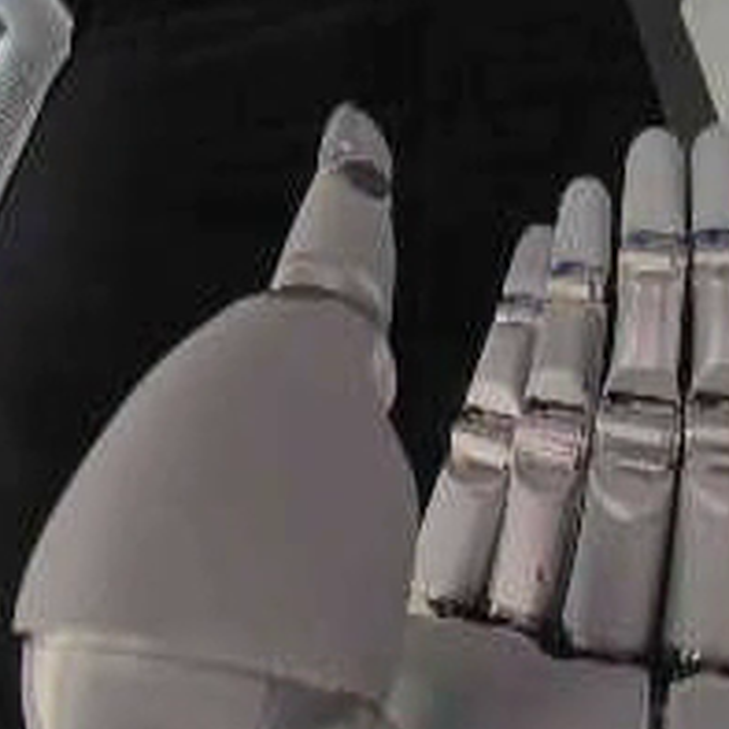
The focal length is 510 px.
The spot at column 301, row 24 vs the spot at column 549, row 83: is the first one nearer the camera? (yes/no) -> no
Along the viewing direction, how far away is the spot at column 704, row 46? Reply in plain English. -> Estimated at 291 mm.
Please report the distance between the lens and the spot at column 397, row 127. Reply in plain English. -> Roughly 926 mm from the viewpoint.
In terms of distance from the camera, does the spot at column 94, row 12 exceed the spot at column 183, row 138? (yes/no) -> yes
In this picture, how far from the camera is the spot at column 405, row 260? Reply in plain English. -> 835 mm from the camera.
